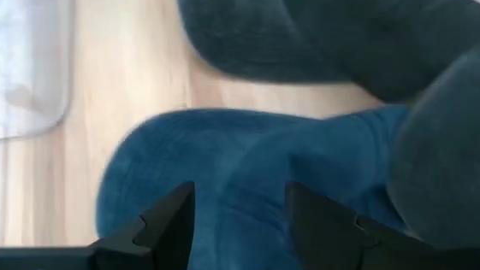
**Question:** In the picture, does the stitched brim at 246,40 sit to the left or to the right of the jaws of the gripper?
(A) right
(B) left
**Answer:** (A) right

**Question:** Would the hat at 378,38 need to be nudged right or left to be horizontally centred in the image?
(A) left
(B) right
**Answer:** (A) left

